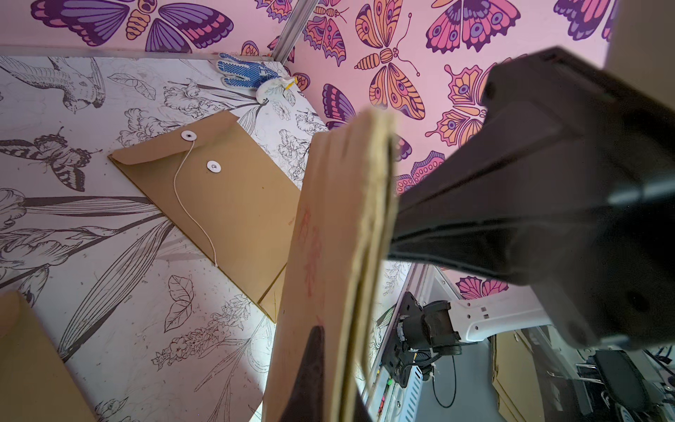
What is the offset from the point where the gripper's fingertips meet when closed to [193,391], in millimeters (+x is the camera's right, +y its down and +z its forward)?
(-161, 160, 192)

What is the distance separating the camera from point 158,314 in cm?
29.8

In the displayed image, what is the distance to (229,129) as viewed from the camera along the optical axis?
19.48 inches

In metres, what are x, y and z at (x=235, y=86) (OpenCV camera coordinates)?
(-0.218, -0.269, 0.565)

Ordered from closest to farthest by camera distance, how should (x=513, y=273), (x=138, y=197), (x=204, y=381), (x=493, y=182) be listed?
1. (x=493, y=182)
2. (x=513, y=273)
3. (x=204, y=381)
4. (x=138, y=197)

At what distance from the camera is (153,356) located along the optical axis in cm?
27.9

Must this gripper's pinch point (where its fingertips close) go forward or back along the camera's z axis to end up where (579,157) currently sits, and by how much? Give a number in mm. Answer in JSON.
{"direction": "back", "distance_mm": 22}

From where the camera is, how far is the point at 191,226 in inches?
14.45

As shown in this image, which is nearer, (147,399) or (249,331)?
(147,399)

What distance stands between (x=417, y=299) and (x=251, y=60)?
77.8 centimetres

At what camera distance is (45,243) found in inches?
10.42

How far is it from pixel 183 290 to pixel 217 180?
0.603ft

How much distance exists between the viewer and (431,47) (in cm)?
56.4

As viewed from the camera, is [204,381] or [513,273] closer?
[513,273]

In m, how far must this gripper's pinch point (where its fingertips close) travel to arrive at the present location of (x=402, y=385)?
0.495

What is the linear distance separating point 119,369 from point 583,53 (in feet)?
2.820

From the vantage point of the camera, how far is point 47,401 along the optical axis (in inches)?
8.24

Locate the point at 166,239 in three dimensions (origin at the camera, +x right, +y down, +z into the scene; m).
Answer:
(-0.229, 0.043, 0.340)

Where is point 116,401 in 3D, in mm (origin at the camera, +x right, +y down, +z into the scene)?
(-219, 191, 247)

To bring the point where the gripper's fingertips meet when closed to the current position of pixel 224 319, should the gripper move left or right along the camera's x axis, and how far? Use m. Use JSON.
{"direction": "left", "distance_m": 0.147}

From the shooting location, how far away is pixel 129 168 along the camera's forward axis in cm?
34.8

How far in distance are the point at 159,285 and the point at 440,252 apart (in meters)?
0.348

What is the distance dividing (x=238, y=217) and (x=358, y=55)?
0.531 meters

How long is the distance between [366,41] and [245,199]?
1.674ft

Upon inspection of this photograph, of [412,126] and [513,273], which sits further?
[412,126]

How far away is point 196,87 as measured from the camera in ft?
1.617

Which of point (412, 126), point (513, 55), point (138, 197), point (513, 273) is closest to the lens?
point (513, 273)
